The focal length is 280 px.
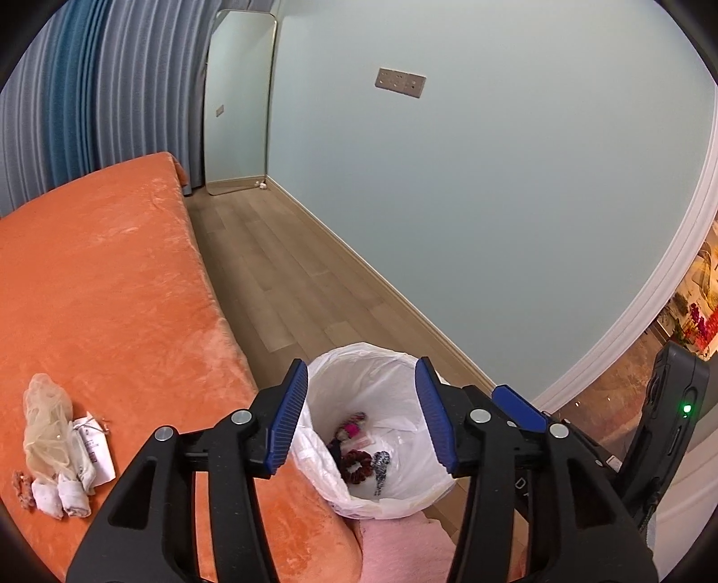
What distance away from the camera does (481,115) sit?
0.688 m

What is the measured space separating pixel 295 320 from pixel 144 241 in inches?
26.44

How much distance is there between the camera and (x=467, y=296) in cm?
97.4

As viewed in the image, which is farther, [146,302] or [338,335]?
[338,335]

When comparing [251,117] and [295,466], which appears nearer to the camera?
[295,466]

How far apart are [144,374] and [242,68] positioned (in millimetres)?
2023

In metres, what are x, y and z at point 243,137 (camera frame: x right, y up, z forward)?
(-0.861, 1.150, 1.679)

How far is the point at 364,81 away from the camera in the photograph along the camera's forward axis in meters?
0.968

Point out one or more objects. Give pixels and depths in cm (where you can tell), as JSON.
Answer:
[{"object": "lined bin", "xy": [359, 354], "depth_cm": 41.3}, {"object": "bed", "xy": [112, 278]}]

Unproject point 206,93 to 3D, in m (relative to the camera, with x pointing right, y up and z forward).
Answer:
(-1.038, 1.338, 1.281)

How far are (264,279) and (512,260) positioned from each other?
1.025 meters

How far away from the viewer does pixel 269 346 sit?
0.968m

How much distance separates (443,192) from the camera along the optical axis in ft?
2.996

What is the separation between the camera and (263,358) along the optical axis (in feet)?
3.041

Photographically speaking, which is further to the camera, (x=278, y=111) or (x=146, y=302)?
(x=278, y=111)

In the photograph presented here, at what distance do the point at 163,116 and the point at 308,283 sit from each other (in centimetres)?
150.0

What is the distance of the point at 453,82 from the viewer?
2.293 ft

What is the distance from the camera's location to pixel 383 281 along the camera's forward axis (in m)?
1.298
